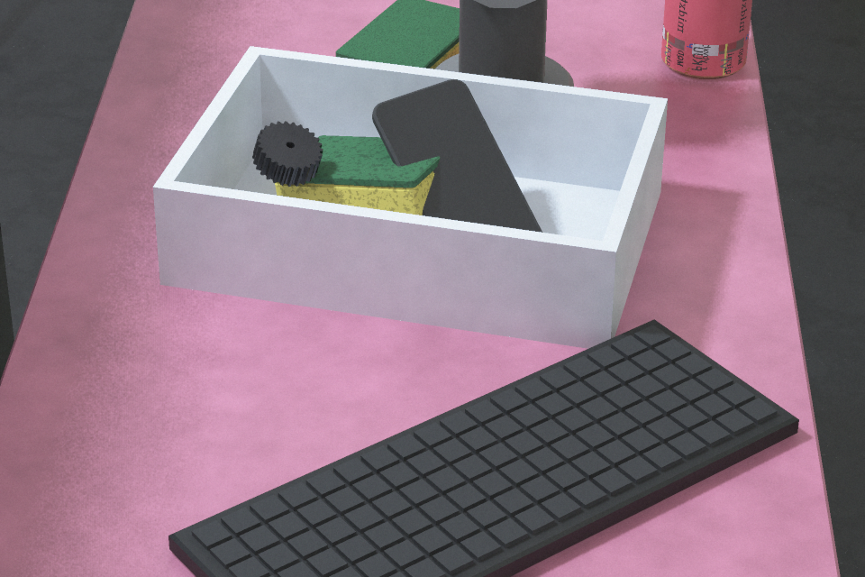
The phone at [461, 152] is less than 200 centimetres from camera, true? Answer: Yes
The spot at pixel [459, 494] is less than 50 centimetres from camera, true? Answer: No
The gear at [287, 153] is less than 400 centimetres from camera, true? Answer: Yes
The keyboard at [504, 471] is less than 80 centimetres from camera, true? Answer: No
